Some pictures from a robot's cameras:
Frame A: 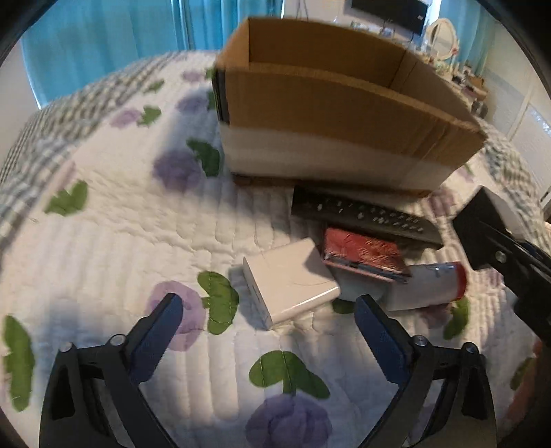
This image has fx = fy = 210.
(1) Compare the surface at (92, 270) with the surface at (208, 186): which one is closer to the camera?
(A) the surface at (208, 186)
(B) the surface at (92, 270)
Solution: (B)
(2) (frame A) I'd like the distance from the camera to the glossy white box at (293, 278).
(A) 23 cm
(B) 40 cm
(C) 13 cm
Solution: (C)
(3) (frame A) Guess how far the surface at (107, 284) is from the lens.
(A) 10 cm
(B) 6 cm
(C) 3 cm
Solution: (A)
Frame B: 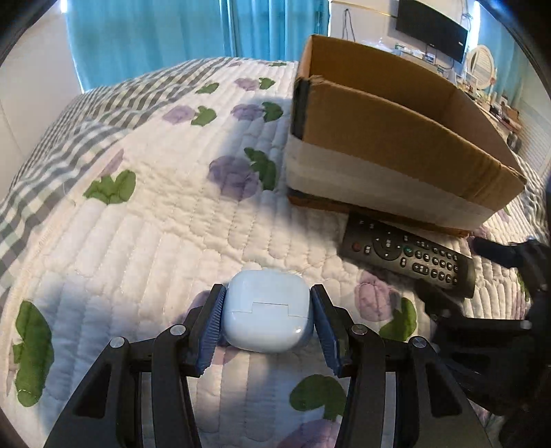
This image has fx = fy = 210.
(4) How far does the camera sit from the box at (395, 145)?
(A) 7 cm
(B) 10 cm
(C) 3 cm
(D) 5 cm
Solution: (B)
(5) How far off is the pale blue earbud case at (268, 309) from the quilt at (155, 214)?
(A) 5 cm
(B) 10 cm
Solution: (B)
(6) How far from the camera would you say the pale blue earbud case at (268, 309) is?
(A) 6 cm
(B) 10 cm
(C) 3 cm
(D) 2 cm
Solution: (B)
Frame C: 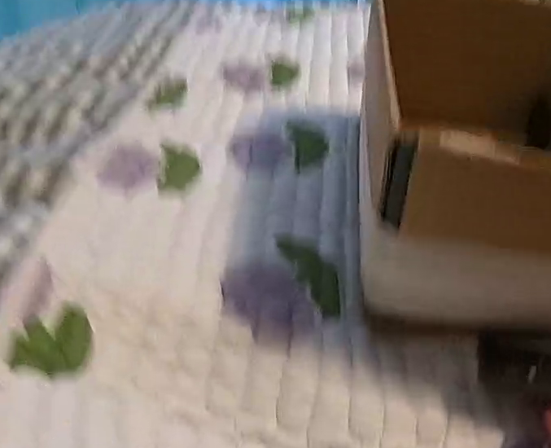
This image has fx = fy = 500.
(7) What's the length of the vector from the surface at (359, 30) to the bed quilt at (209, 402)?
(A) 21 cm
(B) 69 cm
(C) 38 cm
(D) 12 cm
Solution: (C)
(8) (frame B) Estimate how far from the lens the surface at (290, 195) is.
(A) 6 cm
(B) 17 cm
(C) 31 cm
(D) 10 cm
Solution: (B)
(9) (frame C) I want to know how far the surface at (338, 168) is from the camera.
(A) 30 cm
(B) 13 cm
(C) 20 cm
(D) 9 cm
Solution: (A)
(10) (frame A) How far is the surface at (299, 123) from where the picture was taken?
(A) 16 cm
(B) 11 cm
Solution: (B)
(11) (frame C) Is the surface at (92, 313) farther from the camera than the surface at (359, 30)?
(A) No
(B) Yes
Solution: (A)
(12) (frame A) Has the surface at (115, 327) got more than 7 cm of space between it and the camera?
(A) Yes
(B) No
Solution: (A)
